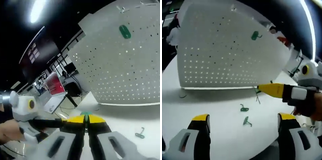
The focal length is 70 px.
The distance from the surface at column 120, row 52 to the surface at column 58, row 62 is 589.6 centimeters.
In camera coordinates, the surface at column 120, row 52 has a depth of 18.9 centimeters.
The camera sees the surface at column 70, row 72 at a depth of 297.3 centimeters.
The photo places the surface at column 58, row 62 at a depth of 559.3 centimeters.
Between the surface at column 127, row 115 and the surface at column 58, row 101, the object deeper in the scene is the surface at column 58, row 101.
